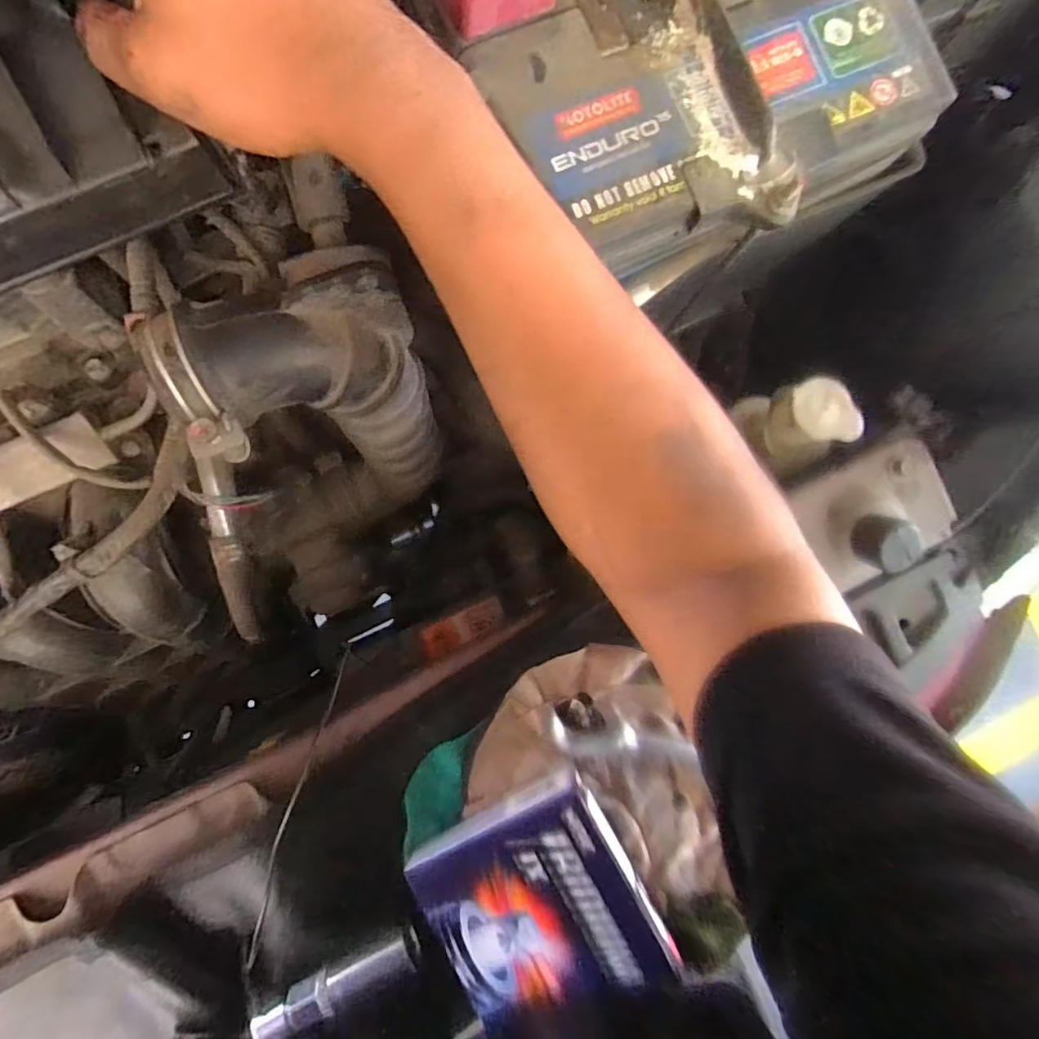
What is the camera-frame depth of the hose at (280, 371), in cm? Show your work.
Opposite edges: (138, 350), (432, 408)
Actual span across the view ≈ 16.3 cm
Span in the image = √((432 − 138)² + (408 − 350)²) = 300 px
Focal length ≈ 550 px
Distance from the camera = focal length × actual span / span in the image = 550 × 16.3 / 300 = 29.9 cm
